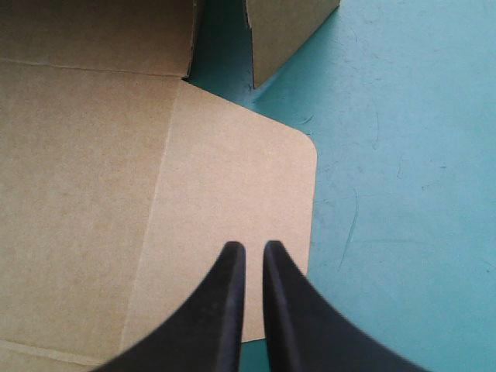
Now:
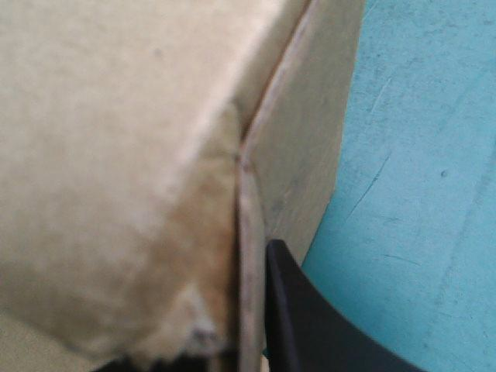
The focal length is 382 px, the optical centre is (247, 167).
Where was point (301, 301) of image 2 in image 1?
on the gripper
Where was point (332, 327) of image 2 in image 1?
on the gripper
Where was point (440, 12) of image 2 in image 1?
out of view
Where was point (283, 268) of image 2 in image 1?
on the gripper
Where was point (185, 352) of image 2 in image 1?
on the gripper
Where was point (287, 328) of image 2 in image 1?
on the gripper
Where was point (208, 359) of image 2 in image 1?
on the gripper
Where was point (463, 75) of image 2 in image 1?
out of view
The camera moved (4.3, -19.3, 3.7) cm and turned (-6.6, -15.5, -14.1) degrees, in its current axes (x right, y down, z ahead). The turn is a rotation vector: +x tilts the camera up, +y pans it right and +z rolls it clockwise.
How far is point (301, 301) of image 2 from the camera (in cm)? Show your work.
Match in image 1: it moves with the camera, so can't triangulate
Depth by eye ~ 8.3 cm
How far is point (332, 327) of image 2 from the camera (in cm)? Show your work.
Match in image 1: it moves with the camera, so can't triangulate
Depth by eye ~ 7.3 cm
